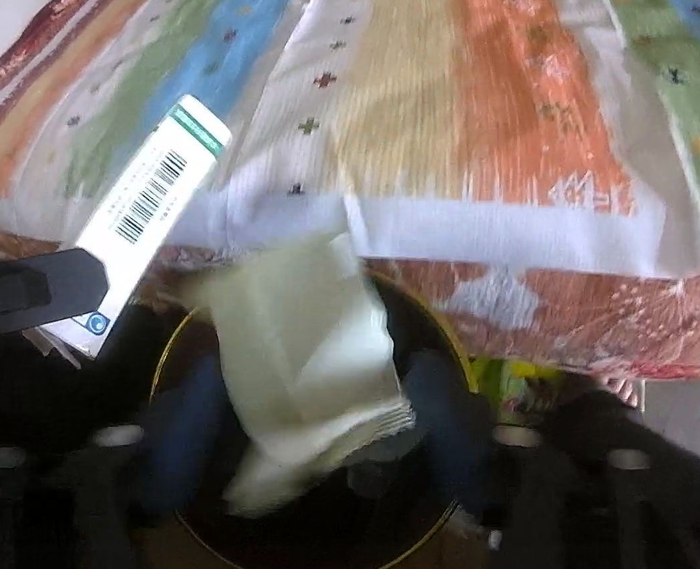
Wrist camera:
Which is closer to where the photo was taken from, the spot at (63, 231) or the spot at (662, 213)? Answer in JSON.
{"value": "spot at (662, 213)"}
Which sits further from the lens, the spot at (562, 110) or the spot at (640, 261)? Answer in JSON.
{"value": "spot at (562, 110)"}
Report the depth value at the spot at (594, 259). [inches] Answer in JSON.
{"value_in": 9.1}
